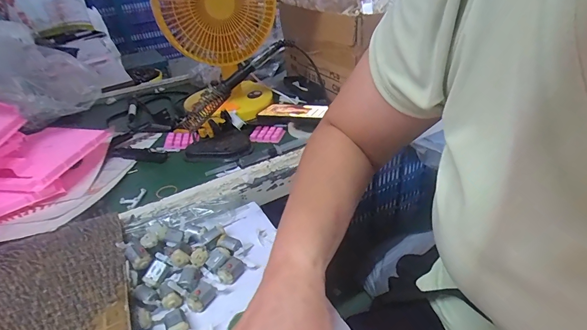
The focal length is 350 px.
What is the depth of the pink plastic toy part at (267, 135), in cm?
63.9
